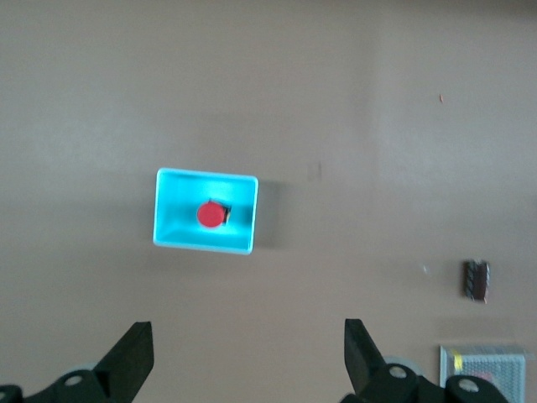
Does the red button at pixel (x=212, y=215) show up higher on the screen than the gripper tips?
Yes.
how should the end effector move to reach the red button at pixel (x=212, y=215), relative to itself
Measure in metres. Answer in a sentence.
To touch the red button at pixel (x=212, y=215), the robot must shift its gripper 0.07 metres left, 0.02 metres up and 0.29 metres forward.
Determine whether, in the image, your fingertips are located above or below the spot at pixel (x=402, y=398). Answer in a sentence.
In the image, the fingertips are above the spot at pixel (x=402, y=398).
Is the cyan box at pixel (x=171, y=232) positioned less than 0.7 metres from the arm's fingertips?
yes
